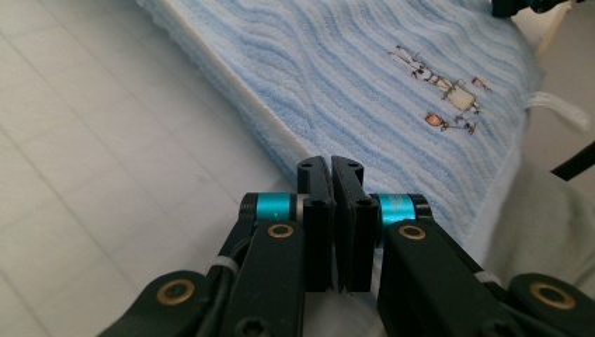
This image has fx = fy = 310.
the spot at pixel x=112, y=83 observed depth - 12 centimeters.
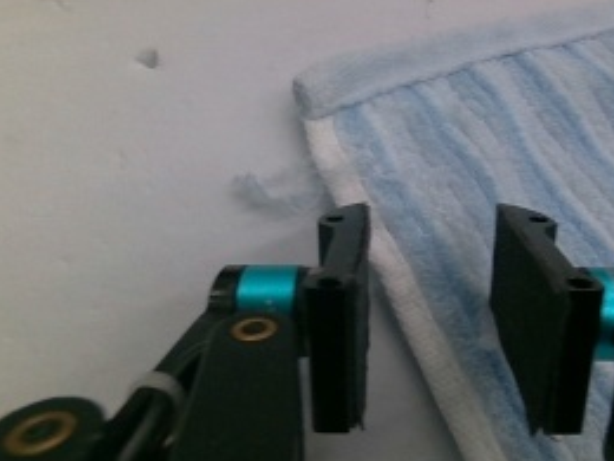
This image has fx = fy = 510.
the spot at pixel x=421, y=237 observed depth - 12 centimeters.
